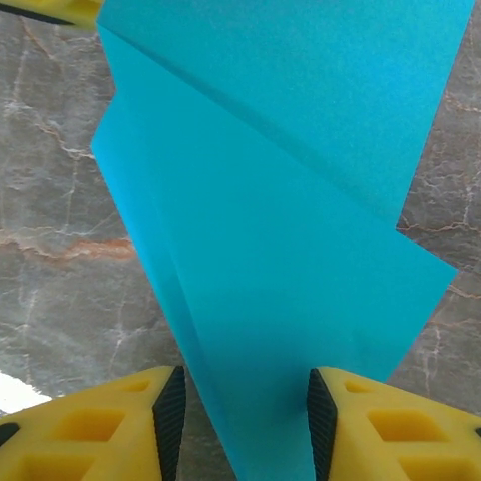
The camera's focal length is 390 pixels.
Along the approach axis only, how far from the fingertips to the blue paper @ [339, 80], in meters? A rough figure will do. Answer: 0.05 meters.
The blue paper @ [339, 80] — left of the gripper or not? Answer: No.
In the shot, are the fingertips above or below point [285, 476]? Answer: Above.
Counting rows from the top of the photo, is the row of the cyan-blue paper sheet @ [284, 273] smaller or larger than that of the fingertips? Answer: Smaller.
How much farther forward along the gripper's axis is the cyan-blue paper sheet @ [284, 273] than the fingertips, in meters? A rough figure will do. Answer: 0.02 meters.
